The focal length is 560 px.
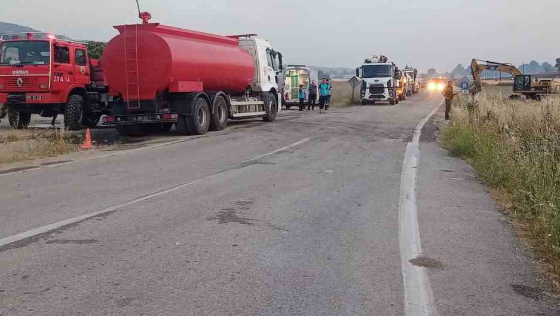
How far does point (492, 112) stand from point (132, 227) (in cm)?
1532

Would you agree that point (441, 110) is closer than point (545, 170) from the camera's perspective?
No

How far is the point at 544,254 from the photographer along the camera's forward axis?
5505mm

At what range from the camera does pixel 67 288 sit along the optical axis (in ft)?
14.9

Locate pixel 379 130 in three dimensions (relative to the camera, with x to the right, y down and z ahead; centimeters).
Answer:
(355, -98, 1967)

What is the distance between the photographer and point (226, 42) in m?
20.7

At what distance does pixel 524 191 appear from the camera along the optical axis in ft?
26.1

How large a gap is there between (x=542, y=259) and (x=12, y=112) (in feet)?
60.3

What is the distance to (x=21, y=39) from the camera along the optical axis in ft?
60.0

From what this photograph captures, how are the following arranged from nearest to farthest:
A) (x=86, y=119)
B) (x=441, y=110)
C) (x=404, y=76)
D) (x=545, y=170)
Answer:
(x=545, y=170), (x=86, y=119), (x=441, y=110), (x=404, y=76)

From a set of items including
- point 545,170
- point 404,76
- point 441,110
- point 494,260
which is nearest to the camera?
point 494,260

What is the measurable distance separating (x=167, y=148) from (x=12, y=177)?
4.93 metres

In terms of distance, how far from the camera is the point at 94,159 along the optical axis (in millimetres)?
12850

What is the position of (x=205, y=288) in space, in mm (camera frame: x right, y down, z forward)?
(-587, 1030, 4566)

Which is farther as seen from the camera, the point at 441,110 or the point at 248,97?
the point at 441,110

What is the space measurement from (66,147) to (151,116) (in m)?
3.31

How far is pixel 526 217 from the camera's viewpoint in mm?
6958

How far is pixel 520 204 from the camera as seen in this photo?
756 centimetres

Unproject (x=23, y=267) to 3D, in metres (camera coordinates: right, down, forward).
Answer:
(-2.21, 0.94, 5.04)

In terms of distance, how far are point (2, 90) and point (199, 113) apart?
6380 millimetres

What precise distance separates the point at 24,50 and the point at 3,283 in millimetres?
15588

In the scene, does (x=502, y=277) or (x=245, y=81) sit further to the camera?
(x=245, y=81)

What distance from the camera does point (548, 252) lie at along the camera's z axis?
18.0 ft
